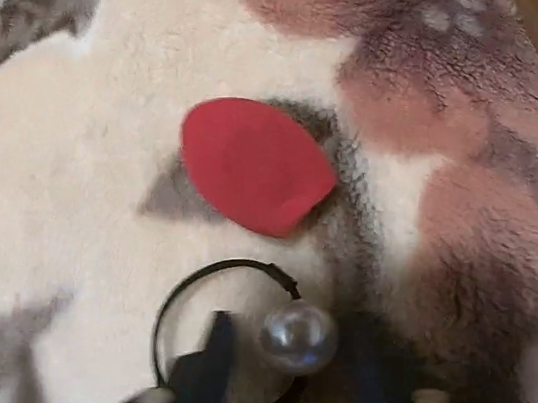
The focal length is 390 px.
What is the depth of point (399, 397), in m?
0.077
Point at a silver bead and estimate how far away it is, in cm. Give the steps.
Pixel: (297, 339)
Endpoints: (263, 322), (334, 355)
Span in the image = sqrt((334 - 263)^2 + (355 - 322)^2) = 78 px
Physical span: about 2.3 cm
Distance from the camera = focal length * physical span / span in the image = 390 * 2.3 / 78 = 11.5 cm
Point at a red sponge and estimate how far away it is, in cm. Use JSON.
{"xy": [252, 162], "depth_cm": 11.3}
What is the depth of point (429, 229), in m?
0.122
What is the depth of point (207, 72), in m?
0.155
